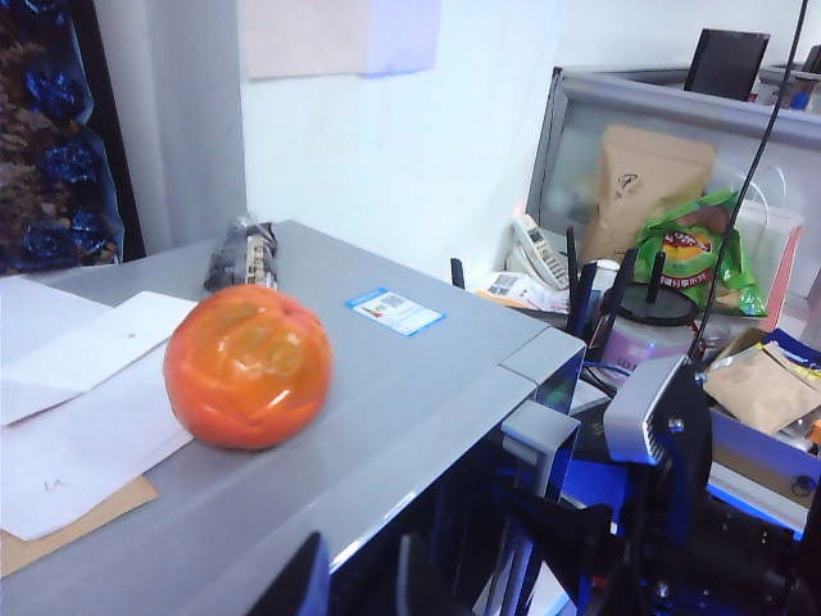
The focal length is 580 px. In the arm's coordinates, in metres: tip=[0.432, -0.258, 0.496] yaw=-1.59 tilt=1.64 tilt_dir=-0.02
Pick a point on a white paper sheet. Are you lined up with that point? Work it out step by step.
White paper sheet: pixel (60, 368)
Going straight down, the gripper lands: below the image
Offset right in the image ≈ -0.185 m
Offset up in the image ≈ 0.204 m
Image right, in the arm's axes = (cos(yaw), sin(yaw)) = (cos(-1.59), sin(-1.59)) = (-0.019, -1.000)
Image up, in the arm's axes = (-sin(yaw), cos(yaw)) = (1.000, -0.019)
Move = offset right * image right + offset up * image up = -0.185 * (-0.019, -1.000) + 0.204 * (1.000, -0.019) = (0.208, 0.181) m
Goal = tip + move = (0.432, -0.258) + (0.208, 0.181) = (0.640, -0.077) m
Distance to move = sqrt(0.208^2 + 0.181^2) = 0.276 m
Lined up (within 0.02 m)? 0.276 >= 0.02, so no
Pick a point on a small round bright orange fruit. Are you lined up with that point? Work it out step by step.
Small round bright orange fruit: pixel (246, 368)
Going straight down, the gripper lands: below the image
Offset right in the image ≈ -0.065 m
Offset up in the image ≈ 0.145 m
Image right, in the arm's axes = (cos(yaw), sin(yaw)) = (cos(-1.59), sin(-1.59)) = (-0.019, -1.000)
Image up, in the arm's axes = (-sin(yaw), cos(yaw)) = (1.000, -0.019)
Move = offset right * image right + offset up * image up = -0.065 * (-0.019, -1.000) + 0.145 * (1.000, -0.019) = (0.146, 0.062) m
Goal = tip + move = (0.432, -0.258) + (0.146, 0.062) = (0.578, -0.196) m
Distance to move = sqrt(0.146^2 + 0.062^2) = 0.159 m
Lined up (within 0.02 m)? 0.159 >= 0.02, so no
